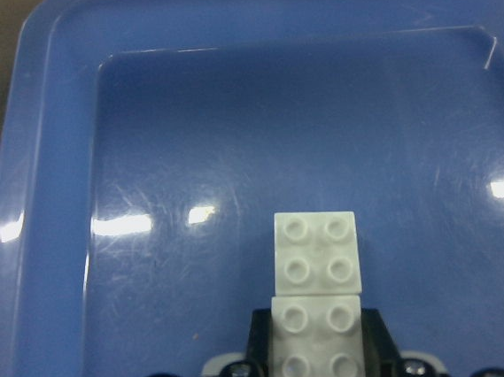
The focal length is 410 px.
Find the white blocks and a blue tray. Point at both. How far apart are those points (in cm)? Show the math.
White blocks: at (316, 261), depth ≈ 15.3 cm
Blue tray: at (53, 241), depth ≈ 15.8 cm
Gap in the image plane ≈ 10.1 cm
Depth gap = 15.8 - 15.3 = 0.5 cm
Distance = sqrt(gap in the image plane^2 + depth gap^2) = sqrt(10.1^2 + 0.5^2) = 10.1 cm
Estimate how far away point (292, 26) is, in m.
0.219
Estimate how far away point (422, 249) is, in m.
0.179
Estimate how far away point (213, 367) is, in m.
0.153
